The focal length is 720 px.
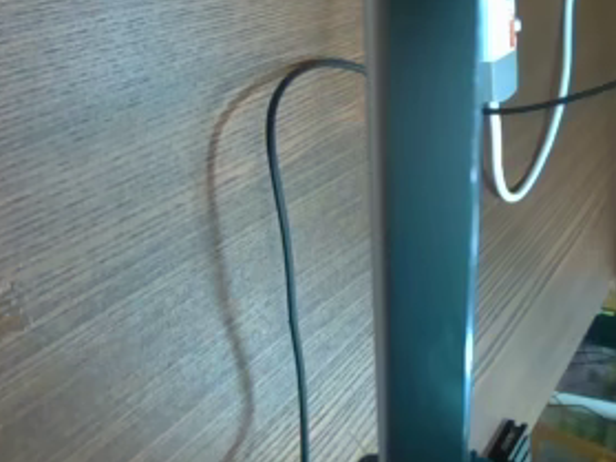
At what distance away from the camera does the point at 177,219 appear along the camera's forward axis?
1.009 ft

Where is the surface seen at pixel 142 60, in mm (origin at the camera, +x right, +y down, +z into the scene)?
(-61, -64, 284)

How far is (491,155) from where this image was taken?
537 millimetres

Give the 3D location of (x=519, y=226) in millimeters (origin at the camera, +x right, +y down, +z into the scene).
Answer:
(188, -4, 617)

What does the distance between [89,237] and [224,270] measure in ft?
0.23

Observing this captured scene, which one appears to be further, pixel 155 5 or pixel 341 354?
pixel 341 354

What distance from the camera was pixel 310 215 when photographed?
0.38 m

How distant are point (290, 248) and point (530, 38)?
0.34m

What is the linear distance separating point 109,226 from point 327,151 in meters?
0.14

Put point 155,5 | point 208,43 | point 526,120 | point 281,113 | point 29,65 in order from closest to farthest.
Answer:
point 29,65, point 155,5, point 208,43, point 281,113, point 526,120

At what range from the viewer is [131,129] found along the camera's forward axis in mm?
284

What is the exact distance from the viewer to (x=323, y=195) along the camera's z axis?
38.3 centimetres

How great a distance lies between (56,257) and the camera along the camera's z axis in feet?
0.87

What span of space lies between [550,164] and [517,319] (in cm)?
15.2

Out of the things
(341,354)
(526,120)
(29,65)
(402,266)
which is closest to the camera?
(402,266)

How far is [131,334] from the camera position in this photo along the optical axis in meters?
0.29

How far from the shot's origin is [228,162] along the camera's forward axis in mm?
326

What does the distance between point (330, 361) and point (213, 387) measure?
0.09m

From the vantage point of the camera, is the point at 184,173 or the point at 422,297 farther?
the point at 184,173

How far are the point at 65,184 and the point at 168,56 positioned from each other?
6.7cm

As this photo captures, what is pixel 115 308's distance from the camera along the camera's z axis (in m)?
0.29

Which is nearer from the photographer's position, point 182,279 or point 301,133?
point 182,279

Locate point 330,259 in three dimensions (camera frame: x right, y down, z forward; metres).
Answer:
(0.013, 0.016, 0.393)
